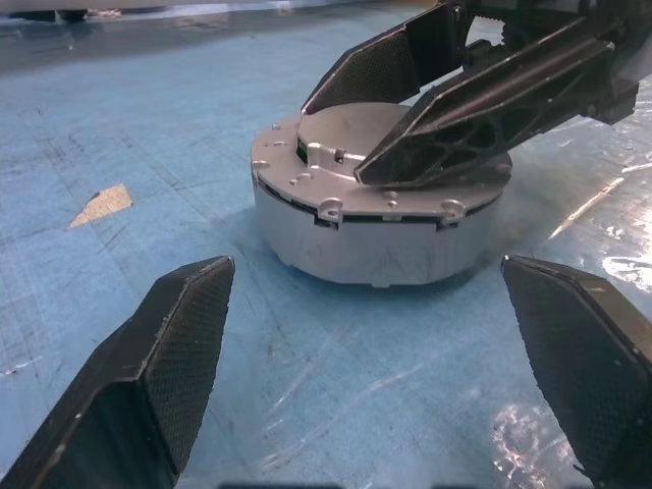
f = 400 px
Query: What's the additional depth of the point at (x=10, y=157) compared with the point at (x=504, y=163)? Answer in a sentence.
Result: The depth gap between the point at (x=504, y=163) and the farther point at (x=10, y=157) is 9.2 centimeters.
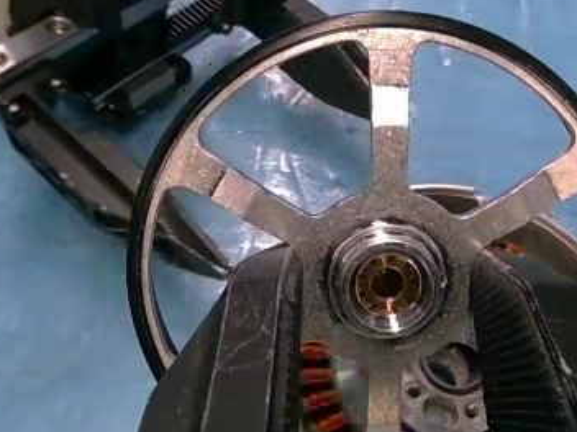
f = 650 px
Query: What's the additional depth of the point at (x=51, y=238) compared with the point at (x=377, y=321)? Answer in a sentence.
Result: The depth gap between the point at (x=377, y=321) and the farther point at (x=51, y=238) is 10.0 centimeters.
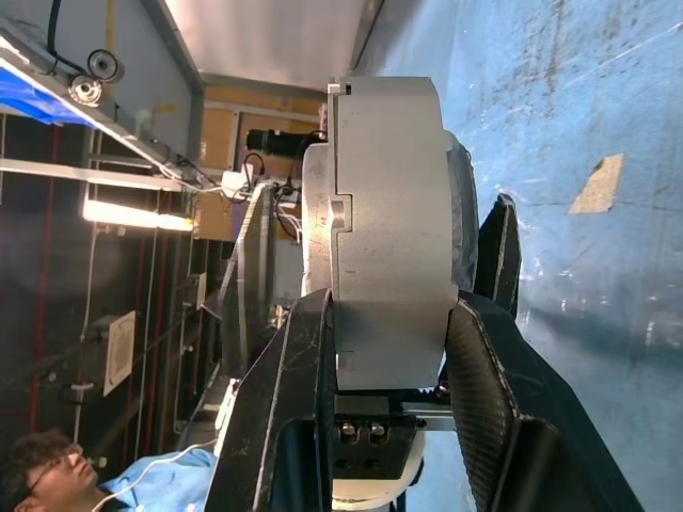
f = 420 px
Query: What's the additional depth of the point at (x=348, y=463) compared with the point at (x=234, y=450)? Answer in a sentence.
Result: The depth gap between the point at (x=234, y=450) and the farther point at (x=348, y=463) is 8.4 centimeters.
